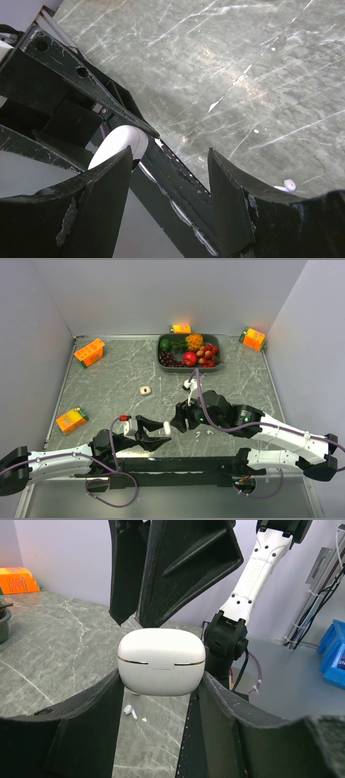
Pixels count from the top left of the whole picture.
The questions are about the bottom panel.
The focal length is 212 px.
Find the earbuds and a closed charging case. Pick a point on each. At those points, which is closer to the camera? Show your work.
Earbuds: at (128, 710), depth ~ 37.8 cm
Closed charging case: at (161, 661), depth ~ 11.8 cm
Depths: 11.8 < 37.8
Closer: closed charging case
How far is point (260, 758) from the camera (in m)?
0.056
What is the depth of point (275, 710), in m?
0.446
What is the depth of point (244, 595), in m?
0.416
